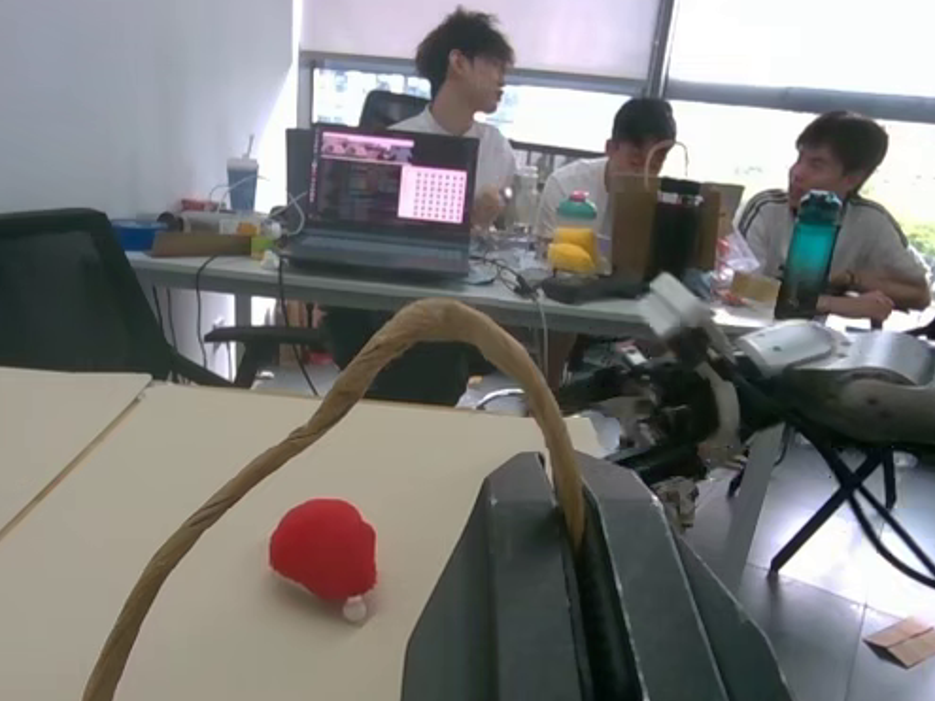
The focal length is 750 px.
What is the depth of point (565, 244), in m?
1.352
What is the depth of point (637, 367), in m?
0.441
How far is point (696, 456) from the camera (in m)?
0.432
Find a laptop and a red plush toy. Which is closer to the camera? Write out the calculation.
Laptop: at (390, 191), depth ≈ 142.9 cm
Red plush toy: at (323, 545), depth ≈ 43.3 cm
Compare the depths: 43.3 < 142.9
Closer: red plush toy
